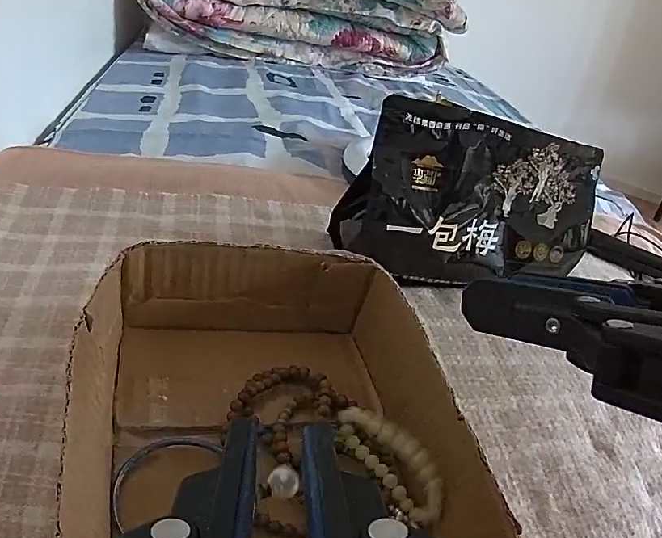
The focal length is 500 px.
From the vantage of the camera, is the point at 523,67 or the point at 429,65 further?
the point at 523,67

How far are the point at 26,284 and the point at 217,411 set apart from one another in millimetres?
177

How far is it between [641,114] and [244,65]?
5.829 feet

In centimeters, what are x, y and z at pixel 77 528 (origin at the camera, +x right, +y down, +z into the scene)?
(-9.2, 9.5, 14.7)

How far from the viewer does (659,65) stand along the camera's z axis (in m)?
1.672

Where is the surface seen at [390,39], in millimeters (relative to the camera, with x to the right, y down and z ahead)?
(149, -535, 1075)

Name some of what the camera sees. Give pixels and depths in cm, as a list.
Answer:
- bed [210,114]: 68.8 cm
- cardboard box [90,380]: 21.2 cm

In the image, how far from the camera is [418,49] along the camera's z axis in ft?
3.612

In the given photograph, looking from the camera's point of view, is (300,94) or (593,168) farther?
(300,94)

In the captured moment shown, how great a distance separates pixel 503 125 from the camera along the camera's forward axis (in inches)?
14.52

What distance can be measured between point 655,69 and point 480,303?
2216 millimetres

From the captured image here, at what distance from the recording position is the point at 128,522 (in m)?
0.195

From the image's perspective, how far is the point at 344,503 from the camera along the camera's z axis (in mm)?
85

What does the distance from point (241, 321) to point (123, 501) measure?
13.9 cm

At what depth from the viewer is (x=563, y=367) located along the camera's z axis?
0.372 metres

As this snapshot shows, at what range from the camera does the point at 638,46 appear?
1.616m

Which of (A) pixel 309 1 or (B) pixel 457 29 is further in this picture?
(B) pixel 457 29

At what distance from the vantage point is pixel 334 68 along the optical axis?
108.0cm
